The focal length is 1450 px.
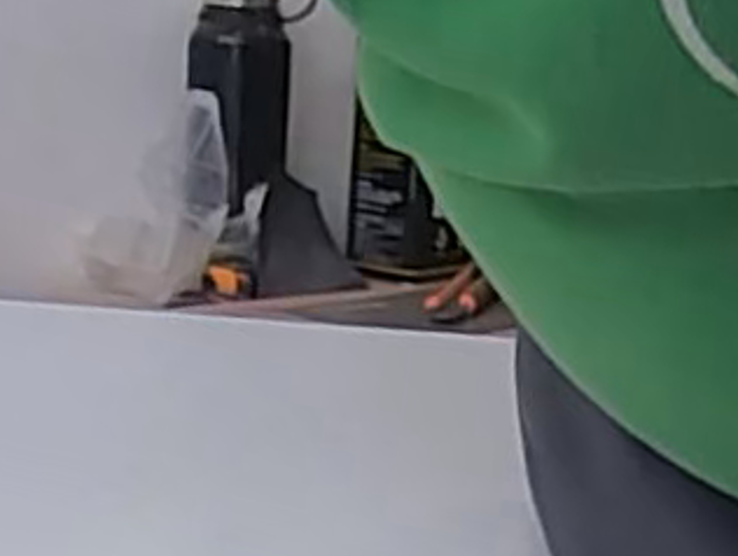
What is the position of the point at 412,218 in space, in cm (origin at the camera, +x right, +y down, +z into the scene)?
(3.8, -5.3, 127.8)

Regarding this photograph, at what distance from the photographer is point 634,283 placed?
306 mm

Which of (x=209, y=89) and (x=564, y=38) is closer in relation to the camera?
(x=564, y=38)

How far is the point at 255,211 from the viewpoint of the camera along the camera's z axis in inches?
45.75

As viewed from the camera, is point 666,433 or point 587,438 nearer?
point 666,433

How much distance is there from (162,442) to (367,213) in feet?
1.412

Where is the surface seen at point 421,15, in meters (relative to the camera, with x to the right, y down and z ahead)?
(0.009, -0.047, 0.260)

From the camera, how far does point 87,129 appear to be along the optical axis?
43.83 inches

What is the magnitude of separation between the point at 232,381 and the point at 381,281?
32.4 centimetres

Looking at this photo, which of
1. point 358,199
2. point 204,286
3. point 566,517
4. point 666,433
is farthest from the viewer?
point 358,199

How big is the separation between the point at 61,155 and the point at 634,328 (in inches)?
33.14

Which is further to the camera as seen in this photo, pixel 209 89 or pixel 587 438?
pixel 209 89

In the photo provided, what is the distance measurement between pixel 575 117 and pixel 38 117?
2.972ft

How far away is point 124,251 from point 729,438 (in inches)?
33.04

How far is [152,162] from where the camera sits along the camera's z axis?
1.132 metres

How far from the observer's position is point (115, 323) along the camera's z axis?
93.6cm

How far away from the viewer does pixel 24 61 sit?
1.084m

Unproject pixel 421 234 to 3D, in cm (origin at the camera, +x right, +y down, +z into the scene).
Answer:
(4.6, -3.8, 128.0)

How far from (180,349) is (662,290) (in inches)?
26.77

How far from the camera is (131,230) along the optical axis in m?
1.113

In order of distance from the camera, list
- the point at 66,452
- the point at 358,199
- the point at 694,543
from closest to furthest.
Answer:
the point at 694,543, the point at 66,452, the point at 358,199

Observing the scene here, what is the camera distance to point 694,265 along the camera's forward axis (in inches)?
11.19

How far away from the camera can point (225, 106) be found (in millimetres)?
1153
